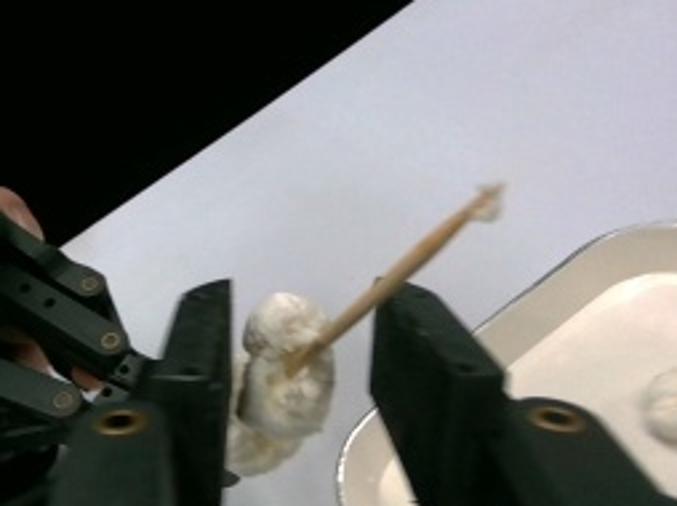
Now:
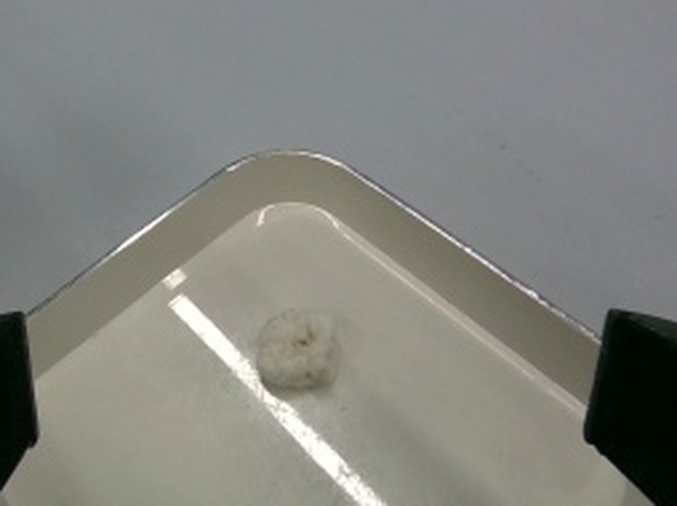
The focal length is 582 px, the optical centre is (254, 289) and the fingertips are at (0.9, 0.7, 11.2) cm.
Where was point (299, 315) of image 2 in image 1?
out of view
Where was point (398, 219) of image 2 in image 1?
out of view
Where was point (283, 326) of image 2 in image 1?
[676, 380]
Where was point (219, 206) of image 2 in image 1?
[584, 279]
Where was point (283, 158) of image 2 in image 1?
[644, 232]
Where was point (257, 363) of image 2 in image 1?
[646, 418]
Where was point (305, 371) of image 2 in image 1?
out of view
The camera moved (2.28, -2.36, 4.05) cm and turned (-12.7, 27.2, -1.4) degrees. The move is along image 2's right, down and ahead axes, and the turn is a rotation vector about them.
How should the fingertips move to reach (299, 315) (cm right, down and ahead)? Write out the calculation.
Match in image 1: out of view, so can't triangulate
Depth by eye: about 16.2 cm
Right of the camera = (x - centre x) * depth / focal length = (299 - 254) * 16.2 / 582 = 1.3 cm
Down from the camera = (y - centre y) * depth / focal length = (315 - 289) * 16.2 / 582 = 0.7 cm
From the fingertips = (right, down, depth) - fingertips = (1.3, 0.7, 16.2) - (0.9, 0.7, 11.2) = (0.4, 0.0, 5.0) cm
Would the fingertips close on that exact spot? no
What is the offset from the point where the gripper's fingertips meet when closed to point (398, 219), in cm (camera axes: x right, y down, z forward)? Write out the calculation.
Match in image 1: out of view, so can't triangulate
Depth by eye: about 17.1 cm
Right of the camera = (x - centre x) * depth / focal length = (398 - 254) * 17.1 / 582 = 4.2 cm
Down from the camera = (y - centre y) * depth / focal length = (219 - 289) * 17.1 / 582 = -2.1 cm
From the fingertips = (right, down, depth) - fingertips = (4.2, -2.1, 17.1) - (0.9, 0.7, 11.2) = (3.3, -2.8, 5.9) cm
Would the fingertips close on that exact spot? no
